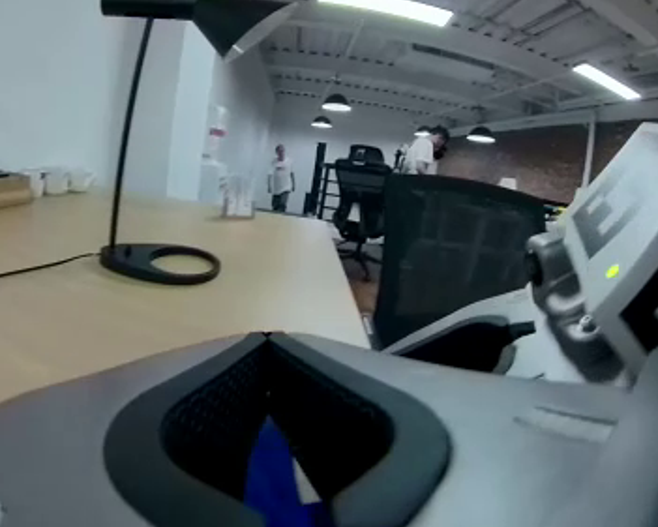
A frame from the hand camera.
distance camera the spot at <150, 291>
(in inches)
14

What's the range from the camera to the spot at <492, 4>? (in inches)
87

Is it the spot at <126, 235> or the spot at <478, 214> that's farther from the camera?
spot at <478, 214>

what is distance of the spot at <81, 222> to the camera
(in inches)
20

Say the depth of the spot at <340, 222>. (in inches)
101

